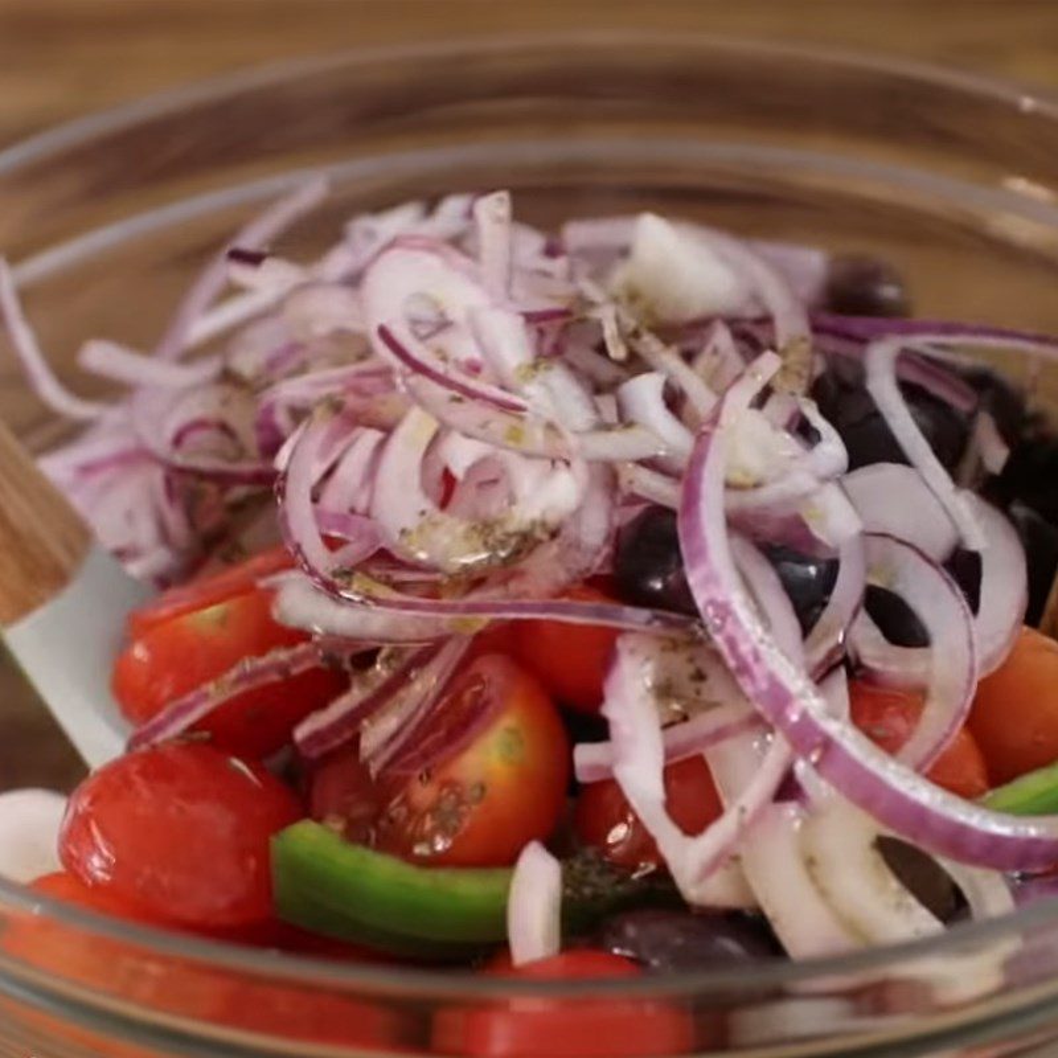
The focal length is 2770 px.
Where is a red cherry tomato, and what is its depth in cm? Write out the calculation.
Position in the image: (179, 833)
Edge pixels: (65, 820), (266, 844)
Size in pixels = sqrt((266 - 65)^2 + (844 - 820)^2) = 202 px
Physical size: about 2.5 cm
Depth = focal length * physical size / size in pixels = 2770 * 2.5 / 202 = 34.3 cm
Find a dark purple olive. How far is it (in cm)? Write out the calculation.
Position in the image: (688, 939)
Edge pixels: (595, 935), (778, 942)
Size in pixels = sqrt((778 - 595)^2 + (942 - 935)^2) = 183 px
Physical size: about 2.2 cm
Depth = focal length * physical size / size in pixels = 2770 * 2.2 / 183 = 33.3 cm
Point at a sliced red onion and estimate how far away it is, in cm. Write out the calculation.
Position in the image: (652, 765)
Edge pixels: (615, 648), (713, 894)
Size in pixels = sqrt((713 - 615)^2 + (894 - 648)^2) = 265 px
Physical size: about 3.2 cm
Depth = focal length * physical size / size in pixels = 2770 * 3.2 / 265 = 33.4 cm
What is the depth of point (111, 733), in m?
0.396
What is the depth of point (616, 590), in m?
0.359
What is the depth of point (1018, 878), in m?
0.333
